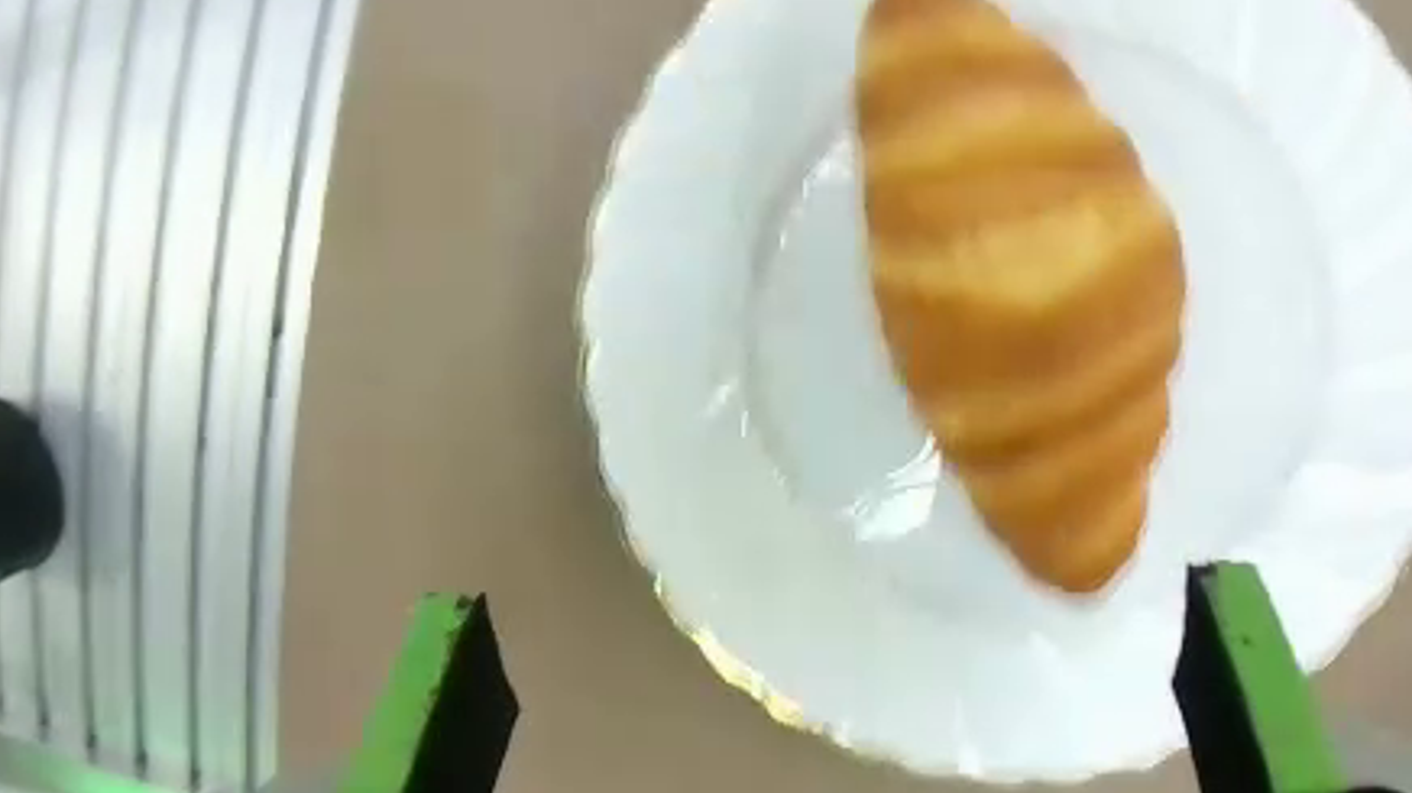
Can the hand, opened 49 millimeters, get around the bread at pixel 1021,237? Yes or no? no
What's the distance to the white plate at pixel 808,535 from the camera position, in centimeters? The depth is 28.3 centimeters.
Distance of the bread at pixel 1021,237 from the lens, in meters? The bread at pixel 1021,237 sits about 0.231 meters away.
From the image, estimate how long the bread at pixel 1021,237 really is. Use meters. I'd guess 0.130 meters.
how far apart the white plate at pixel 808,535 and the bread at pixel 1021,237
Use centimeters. Looks like 9.5 centimeters.
